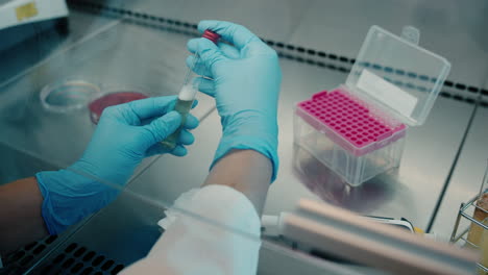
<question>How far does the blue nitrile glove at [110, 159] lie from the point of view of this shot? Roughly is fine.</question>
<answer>31 in</answer>
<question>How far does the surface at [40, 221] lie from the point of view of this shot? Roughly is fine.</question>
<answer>32 in</answer>
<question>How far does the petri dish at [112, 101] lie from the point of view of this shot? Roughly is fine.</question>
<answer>38 in</answer>
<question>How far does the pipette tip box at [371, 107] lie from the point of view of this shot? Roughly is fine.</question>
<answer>37 in</answer>
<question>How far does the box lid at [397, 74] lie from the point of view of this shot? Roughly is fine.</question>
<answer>40 in</answer>
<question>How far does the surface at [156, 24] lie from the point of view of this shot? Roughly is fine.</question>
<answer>48 in</answer>
